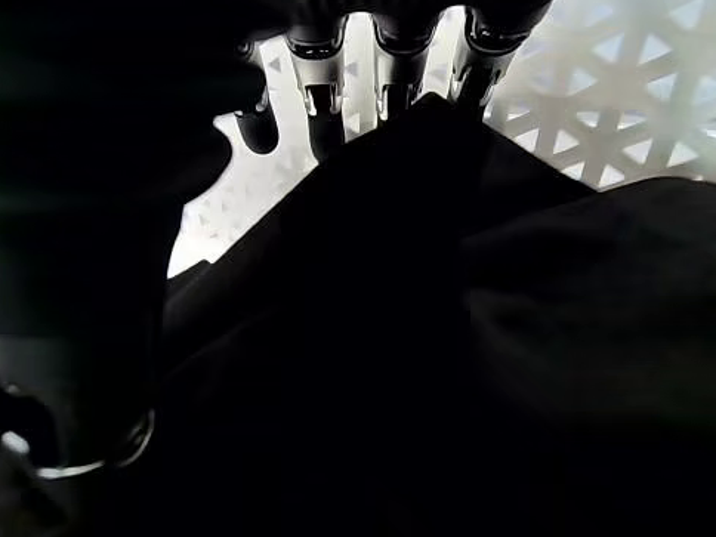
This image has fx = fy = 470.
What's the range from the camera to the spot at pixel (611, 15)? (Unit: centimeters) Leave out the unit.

16.2

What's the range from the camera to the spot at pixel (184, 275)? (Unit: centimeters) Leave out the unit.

13.9

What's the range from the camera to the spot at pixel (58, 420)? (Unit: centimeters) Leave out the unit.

7.3

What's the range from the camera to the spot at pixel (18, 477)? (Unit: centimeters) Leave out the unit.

6.3

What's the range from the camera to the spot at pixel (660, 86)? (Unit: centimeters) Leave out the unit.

15.9

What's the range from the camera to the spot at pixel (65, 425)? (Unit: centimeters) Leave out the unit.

7.4

